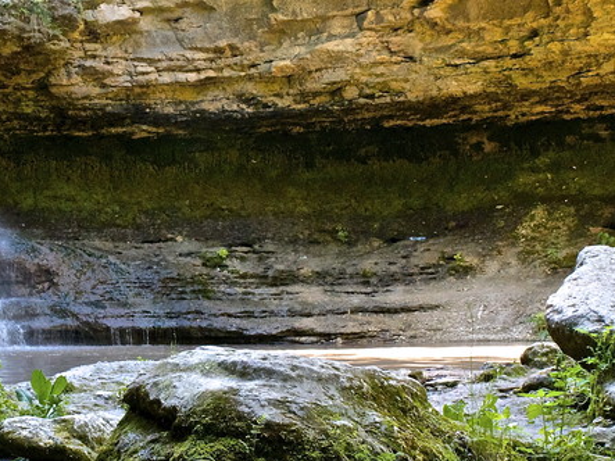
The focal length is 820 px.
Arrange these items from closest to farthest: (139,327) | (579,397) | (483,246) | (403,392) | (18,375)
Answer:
(403,392) → (579,397) → (18,375) → (139,327) → (483,246)

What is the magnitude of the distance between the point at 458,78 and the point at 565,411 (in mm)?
12294

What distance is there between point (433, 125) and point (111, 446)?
48.2 feet

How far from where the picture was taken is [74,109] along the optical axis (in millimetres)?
15338

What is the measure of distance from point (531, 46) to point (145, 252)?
7.74 meters

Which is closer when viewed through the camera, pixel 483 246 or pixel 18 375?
pixel 18 375

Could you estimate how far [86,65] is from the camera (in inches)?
567

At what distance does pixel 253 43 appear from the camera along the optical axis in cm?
1475

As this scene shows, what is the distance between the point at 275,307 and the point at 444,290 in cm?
284

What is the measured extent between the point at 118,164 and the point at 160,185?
976 millimetres

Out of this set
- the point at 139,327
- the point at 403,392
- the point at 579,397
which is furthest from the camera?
the point at 139,327

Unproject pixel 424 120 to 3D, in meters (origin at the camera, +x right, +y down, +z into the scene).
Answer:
(2.29, -2.20, 16.56)

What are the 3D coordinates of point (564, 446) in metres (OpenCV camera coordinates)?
(0.87, 0.74, 2.92)

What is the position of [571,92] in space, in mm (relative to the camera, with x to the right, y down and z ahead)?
(4833, -2559, 15647)

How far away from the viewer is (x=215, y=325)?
480 inches

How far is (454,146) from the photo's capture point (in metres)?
16.9

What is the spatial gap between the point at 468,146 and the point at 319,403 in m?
14.8

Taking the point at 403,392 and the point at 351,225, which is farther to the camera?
the point at 351,225

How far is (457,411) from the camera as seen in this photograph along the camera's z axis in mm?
3204

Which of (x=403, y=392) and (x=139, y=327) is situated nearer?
(x=403, y=392)

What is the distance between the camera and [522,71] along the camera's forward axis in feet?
49.8

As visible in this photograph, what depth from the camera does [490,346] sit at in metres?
10.0

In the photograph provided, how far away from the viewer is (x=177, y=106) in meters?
15.5
